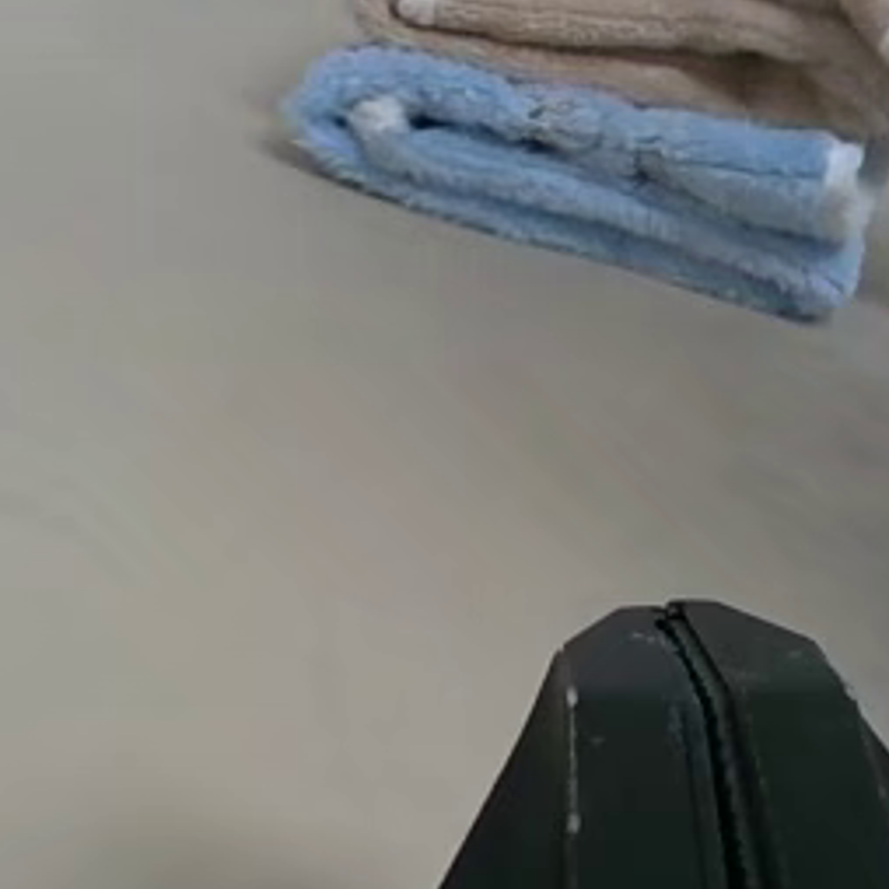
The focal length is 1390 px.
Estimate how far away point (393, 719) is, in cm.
18.6
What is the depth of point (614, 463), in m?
0.28
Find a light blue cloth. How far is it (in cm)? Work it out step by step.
Position in the image: (726, 208)
Endpoints: (289, 120), (859, 235)
Size in the image = √((859 − 289)² + (235 − 120)²) = 581 px
Real size ≈ 15.9 cm
Distance from the camera = focal length × real size ÷ size in the image = 1390 × 15.9 ÷ 581 = 38.0 cm
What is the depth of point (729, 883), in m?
0.07
